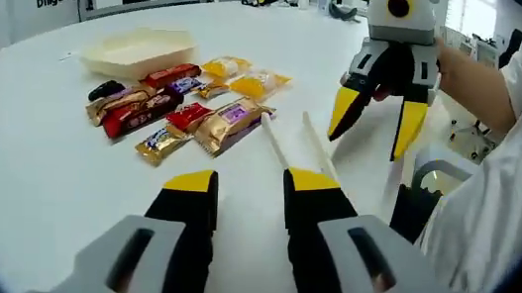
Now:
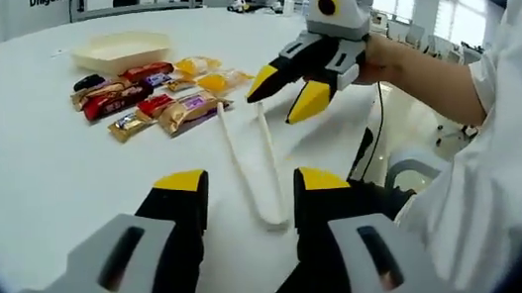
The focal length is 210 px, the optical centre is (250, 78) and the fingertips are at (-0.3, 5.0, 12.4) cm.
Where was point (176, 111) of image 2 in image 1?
[217, 125]
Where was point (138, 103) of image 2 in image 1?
[167, 114]
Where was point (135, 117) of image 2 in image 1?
[167, 134]
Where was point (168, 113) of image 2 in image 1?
[207, 127]
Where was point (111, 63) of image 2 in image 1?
[130, 68]
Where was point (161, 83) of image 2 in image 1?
[190, 89]
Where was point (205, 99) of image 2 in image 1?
[247, 109]
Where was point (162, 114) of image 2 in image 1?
[199, 128]
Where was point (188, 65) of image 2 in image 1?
[217, 67]
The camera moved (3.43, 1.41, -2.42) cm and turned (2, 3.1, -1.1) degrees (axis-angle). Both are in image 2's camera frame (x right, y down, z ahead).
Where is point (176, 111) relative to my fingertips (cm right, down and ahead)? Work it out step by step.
In image 1: (217, 125)
Lens distortion: too large to triangulate
Depth ~ 20.2 cm
Right of the camera ~ -7.4 cm
Down from the camera ~ 3.3 cm
Offset = (right, down, depth) - fingertips = (-7.4, 3.3, 20.2) - (-0.3, 5.0, 12.4) = (-7.1, -1.7, 7.8) cm
Would closing now pinch that exact spot? no
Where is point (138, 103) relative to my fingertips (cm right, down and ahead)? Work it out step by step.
In image 1: (167, 114)
Lens distortion: large, but it has little effect on this depth
With the camera's turn undone = (167, 114) rotated by (-2, -3.1, 1.1) degrees = (152, 121)
Shift in y = 121 - 103 = 18 px
Pixels from centre = 121 - 78 = 43 px
Depth = (focal length * move down - pixels from centre * move ahead) / shift = (210 * 1.41 - 43 * (-2.42)) / 18 = (296.1 - (-104.06)) / 18 = 400.16 / 18 = 22.2 cm
Right of the camera ~ -13.3 cm
Down from the camera ~ 2.9 cm
Offset = (right, down, depth) - fingertips = (-13.3, 2.9, 22.2) - (-0.3, 5.0, 12.4) = (-13.0, -2.1, 9.8) cm
Would closing now pinch that exact spot? no
